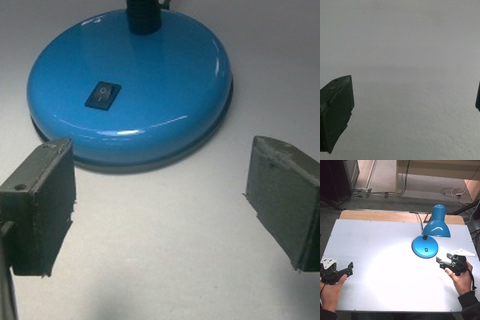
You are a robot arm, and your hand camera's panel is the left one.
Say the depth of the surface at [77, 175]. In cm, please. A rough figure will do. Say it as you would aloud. Seventeen centimetres
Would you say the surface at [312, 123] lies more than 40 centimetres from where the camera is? Nope
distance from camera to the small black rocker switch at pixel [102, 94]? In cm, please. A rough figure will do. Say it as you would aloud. Seventeen centimetres
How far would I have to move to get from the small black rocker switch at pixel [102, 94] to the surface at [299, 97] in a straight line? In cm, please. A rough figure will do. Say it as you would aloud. Thirteen centimetres
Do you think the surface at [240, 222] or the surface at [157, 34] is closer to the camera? The surface at [240, 222]
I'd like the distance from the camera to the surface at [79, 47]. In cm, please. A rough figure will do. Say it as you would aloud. Twenty centimetres
